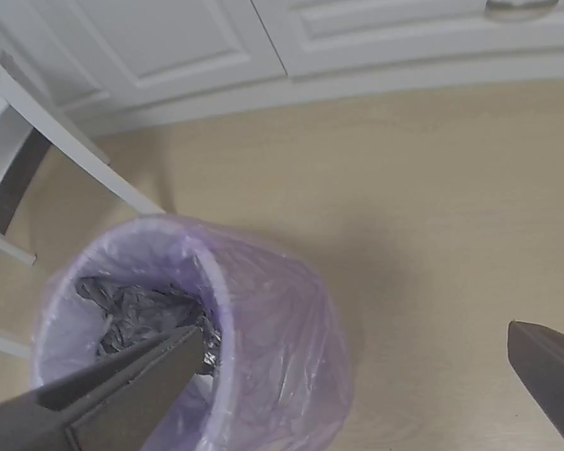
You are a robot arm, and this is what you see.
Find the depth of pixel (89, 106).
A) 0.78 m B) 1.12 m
A) 0.78 m

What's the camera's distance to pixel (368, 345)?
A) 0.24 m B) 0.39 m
B) 0.39 m

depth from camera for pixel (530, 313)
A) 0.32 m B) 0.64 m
A) 0.32 m

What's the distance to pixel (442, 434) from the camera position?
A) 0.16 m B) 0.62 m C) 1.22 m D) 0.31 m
D) 0.31 m

